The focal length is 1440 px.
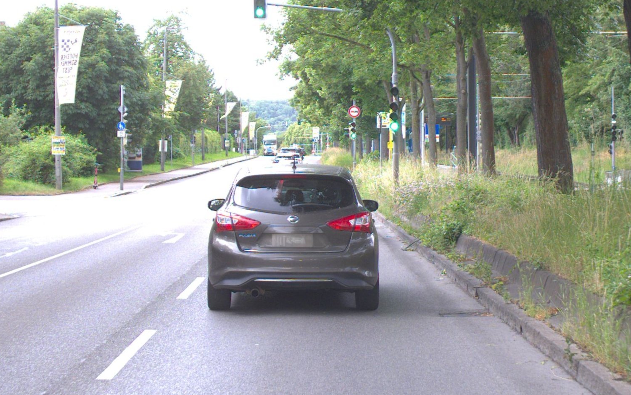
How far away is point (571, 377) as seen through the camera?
34.1ft

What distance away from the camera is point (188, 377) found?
34.5ft

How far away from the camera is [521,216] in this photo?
61.7 ft

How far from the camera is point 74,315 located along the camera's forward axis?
14.4 m

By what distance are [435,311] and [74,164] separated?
5304cm

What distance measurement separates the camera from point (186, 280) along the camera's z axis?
18.7 meters

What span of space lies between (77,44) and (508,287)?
53.1 m

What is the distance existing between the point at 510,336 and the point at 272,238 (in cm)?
254

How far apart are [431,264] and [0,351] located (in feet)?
37.8

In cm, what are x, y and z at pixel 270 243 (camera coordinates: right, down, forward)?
(-43, 44, 1397)

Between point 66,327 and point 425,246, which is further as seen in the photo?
point 425,246

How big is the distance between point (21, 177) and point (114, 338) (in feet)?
178

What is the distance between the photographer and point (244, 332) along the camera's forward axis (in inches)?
523

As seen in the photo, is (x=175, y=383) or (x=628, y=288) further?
(x=628, y=288)

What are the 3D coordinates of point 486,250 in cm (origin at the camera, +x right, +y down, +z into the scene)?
(242, 75, 2039)

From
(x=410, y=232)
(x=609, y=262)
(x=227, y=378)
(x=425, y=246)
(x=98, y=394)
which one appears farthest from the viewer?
(x=410, y=232)

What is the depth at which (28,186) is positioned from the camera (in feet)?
206

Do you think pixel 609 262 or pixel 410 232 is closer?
pixel 609 262

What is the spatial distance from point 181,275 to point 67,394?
32.4ft

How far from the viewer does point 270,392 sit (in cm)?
962

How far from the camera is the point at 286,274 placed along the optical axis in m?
13.9

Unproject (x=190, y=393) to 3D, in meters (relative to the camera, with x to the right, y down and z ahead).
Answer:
(-0.84, 1.31, 9.71)

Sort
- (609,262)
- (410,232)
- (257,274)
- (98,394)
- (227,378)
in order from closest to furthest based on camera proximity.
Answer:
1. (98,394)
2. (227,378)
3. (609,262)
4. (257,274)
5. (410,232)
